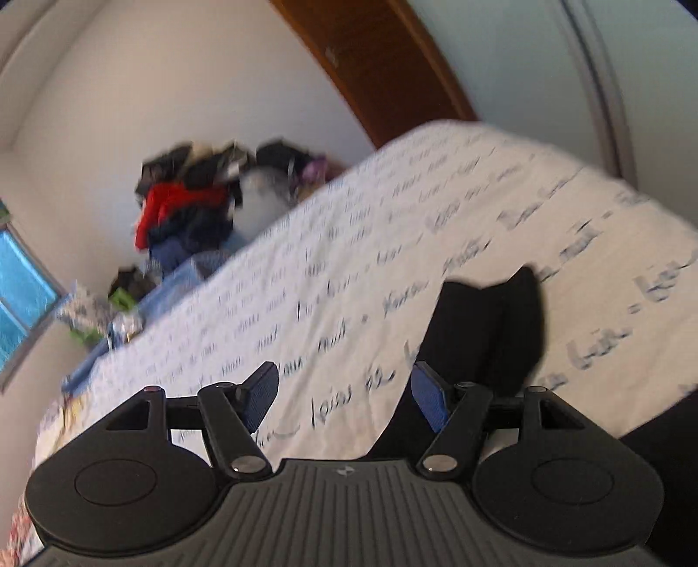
Looking at this photo, what's the depth of pixel (501, 218) in m? Round it. -> 0.3 metres
Ranking pixel (615, 368) and pixel (236, 347) by distance from the camera, which comes out farther? -> pixel (236, 347)
Give the depth of pixel (295, 20) relative to the camera. Report lengths in m. Round it. -> 1.7 metres
Pixel (179, 236) vs pixel (126, 254), which is nearer the lens? -> pixel (179, 236)
